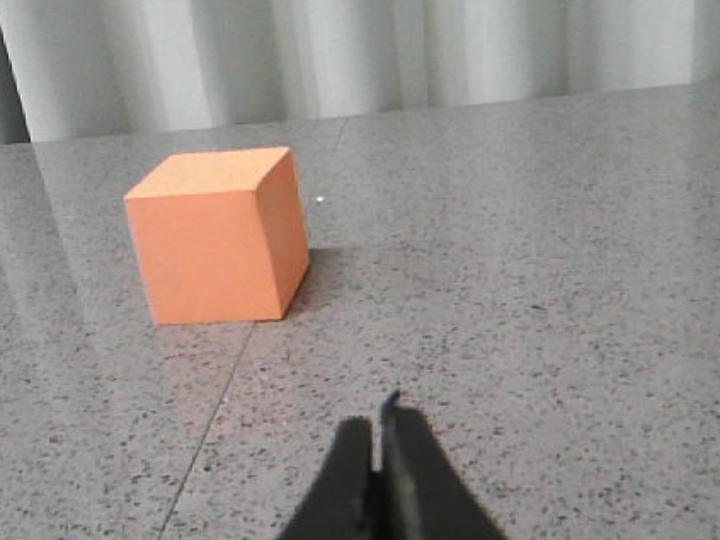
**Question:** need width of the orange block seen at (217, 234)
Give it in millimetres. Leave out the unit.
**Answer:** 85

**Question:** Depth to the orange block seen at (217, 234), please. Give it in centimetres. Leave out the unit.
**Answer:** 36.0

